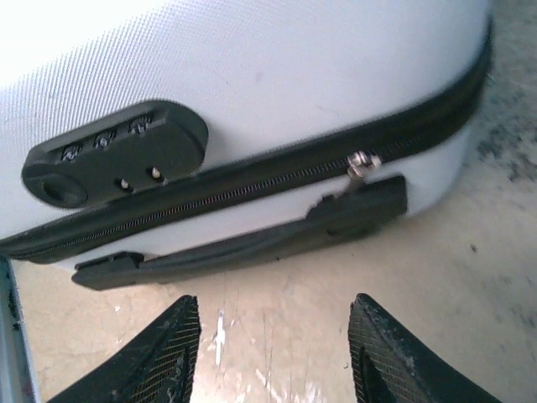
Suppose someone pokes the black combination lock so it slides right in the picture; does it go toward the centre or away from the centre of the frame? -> Toward the centre
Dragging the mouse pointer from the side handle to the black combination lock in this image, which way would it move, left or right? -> Left
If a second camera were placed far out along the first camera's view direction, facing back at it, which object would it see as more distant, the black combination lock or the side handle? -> The black combination lock
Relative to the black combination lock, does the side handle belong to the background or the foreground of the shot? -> The background
